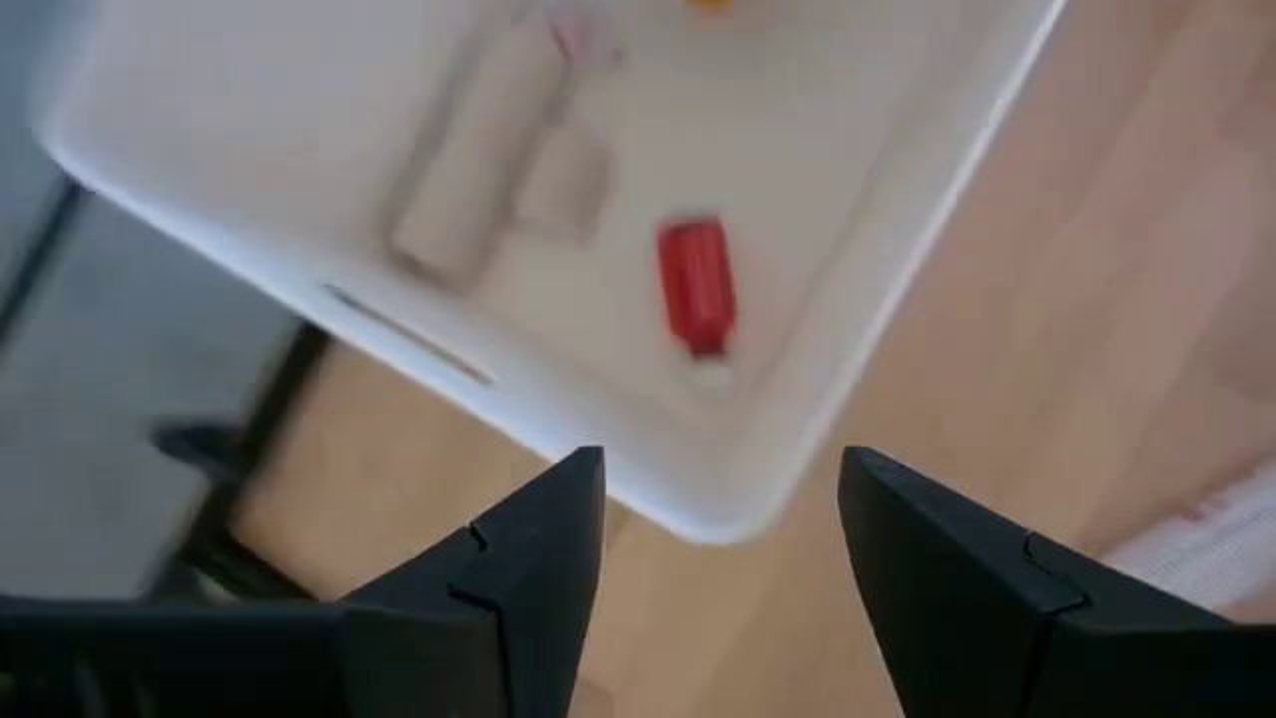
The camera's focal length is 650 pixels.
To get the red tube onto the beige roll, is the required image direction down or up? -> Up.
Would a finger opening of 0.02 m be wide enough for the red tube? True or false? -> False.
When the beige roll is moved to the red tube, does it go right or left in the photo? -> Right.
